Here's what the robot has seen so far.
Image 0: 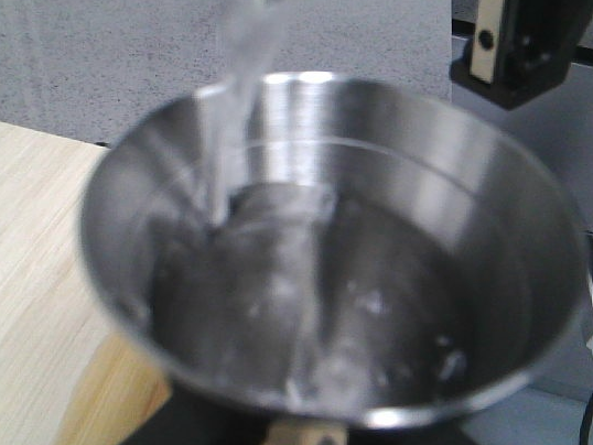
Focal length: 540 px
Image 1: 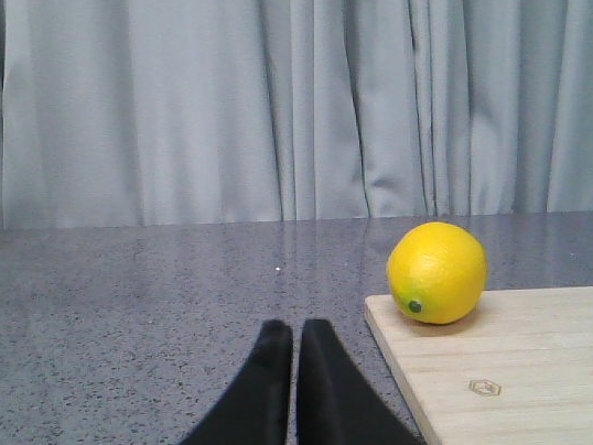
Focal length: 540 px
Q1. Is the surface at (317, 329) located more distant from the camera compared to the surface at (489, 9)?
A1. No

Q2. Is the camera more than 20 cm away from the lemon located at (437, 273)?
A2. Yes

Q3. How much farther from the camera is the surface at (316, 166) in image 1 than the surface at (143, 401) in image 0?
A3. 53.6 cm

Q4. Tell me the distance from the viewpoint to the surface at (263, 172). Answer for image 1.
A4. 75.6 cm

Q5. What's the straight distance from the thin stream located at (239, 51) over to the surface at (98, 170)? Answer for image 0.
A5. 4.2 cm

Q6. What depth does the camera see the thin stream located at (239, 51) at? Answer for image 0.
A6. 12.3 cm

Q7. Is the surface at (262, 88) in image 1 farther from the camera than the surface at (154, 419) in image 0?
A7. Yes

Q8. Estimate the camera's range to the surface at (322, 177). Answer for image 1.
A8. 75.6 cm

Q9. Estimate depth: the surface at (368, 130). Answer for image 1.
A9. 76.0 cm

